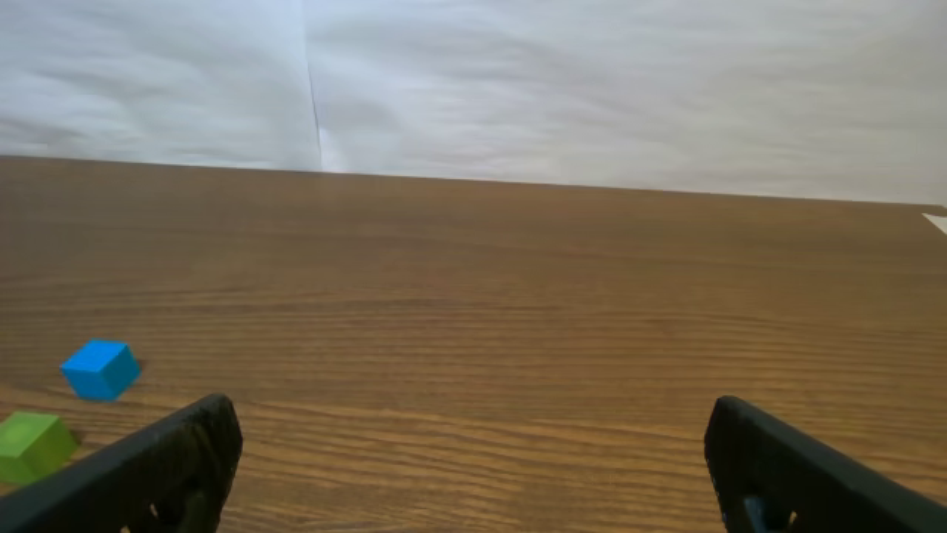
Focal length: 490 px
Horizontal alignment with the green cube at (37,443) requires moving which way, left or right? Left.
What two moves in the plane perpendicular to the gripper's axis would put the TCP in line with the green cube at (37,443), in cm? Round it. 23 centimeters left and 13 centimeters down.
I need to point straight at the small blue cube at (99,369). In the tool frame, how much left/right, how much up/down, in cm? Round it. 24 centimeters left and 12 centimeters down.
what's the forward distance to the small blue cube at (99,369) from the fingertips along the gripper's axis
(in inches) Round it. 6 inches.
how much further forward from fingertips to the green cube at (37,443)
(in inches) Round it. 4 inches.
